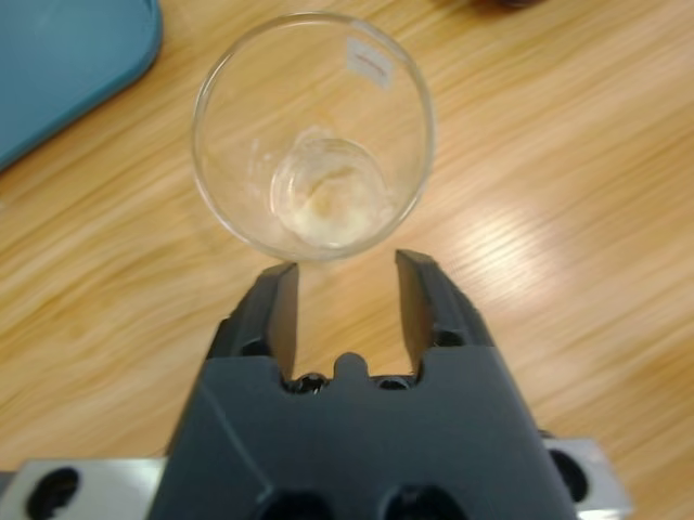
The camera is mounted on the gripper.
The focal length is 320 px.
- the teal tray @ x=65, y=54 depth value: 17.2 cm
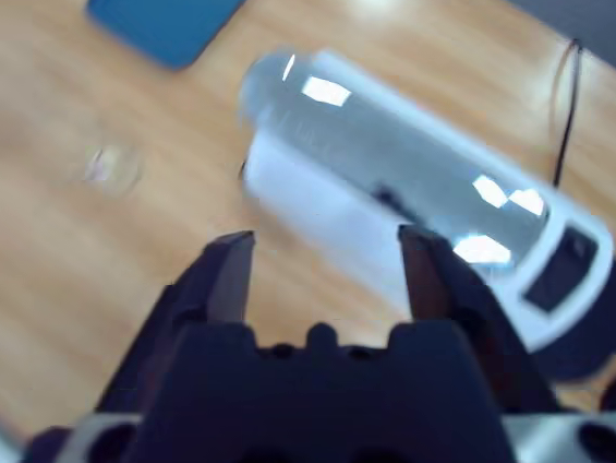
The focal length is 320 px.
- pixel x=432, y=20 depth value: 42.9 cm
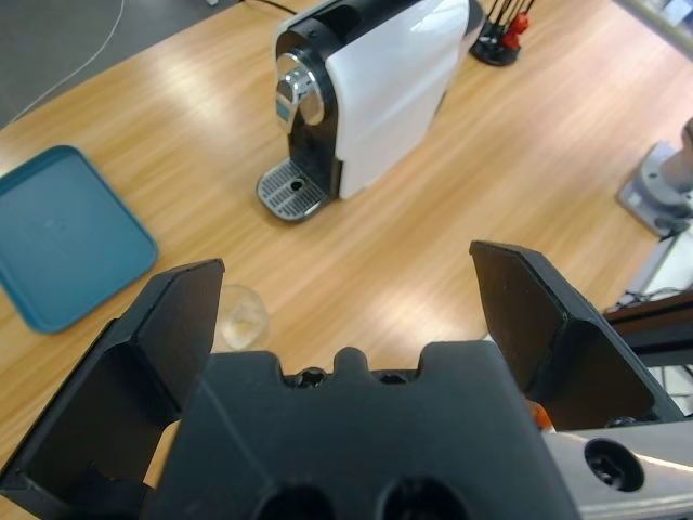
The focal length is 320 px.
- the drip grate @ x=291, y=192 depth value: 43.8 cm
